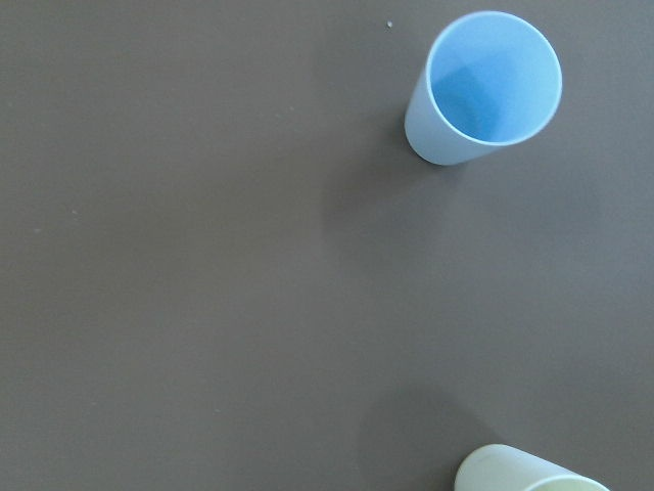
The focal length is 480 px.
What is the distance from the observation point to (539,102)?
10.88 inches

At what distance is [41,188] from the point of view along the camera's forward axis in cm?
30.8

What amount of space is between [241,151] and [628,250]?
0.29m

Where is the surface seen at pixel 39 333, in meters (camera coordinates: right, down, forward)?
(-0.182, 0.054, 0.300)

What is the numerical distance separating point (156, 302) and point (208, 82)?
0.499 ft

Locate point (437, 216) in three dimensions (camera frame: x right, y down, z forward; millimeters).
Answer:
(77, -22, 333)

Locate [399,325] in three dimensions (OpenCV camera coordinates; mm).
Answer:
(49, 53, 323)

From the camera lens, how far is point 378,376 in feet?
1.05

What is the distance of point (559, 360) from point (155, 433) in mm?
276

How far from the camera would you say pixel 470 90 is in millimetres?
328

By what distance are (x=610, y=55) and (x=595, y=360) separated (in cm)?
22.7

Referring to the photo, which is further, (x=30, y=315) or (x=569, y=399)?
(x=569, y=399)

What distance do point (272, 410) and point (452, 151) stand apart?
20.0 centimetres

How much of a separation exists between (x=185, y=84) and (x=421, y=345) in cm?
23.9

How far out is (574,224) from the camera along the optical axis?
0.34 meters

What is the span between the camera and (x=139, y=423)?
0.989 feet

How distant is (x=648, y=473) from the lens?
33.1 centimetres

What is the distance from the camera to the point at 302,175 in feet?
1.07

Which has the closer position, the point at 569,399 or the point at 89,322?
the point at 89,322

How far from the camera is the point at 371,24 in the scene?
34.0 centimetres

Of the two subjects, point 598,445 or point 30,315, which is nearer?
point 30,315
